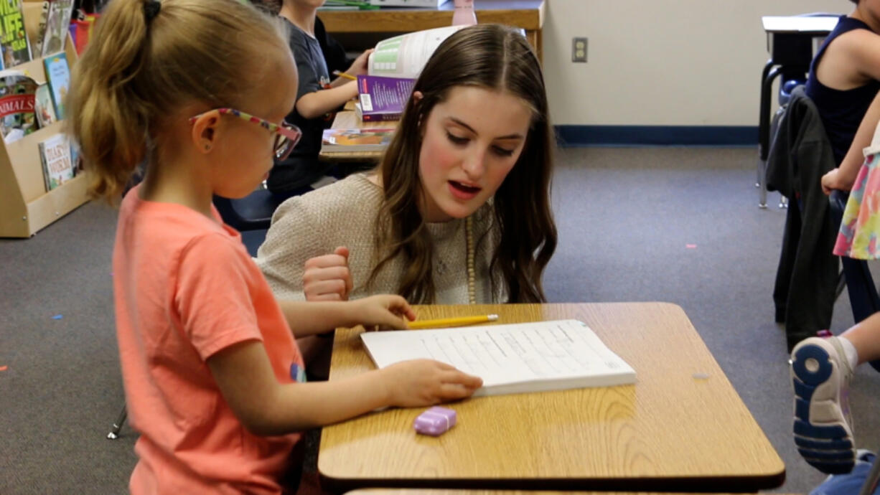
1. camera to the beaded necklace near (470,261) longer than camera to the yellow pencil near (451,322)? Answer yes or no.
yes
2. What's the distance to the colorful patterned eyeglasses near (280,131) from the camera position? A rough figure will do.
~5 feet
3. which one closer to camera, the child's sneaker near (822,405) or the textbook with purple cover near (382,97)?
the child's sneaker
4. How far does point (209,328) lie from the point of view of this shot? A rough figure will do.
~5 feet
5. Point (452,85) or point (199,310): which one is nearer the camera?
point (199,310)
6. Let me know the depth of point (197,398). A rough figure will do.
~5 feet
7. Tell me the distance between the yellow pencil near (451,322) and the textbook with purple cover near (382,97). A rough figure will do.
~4 feet
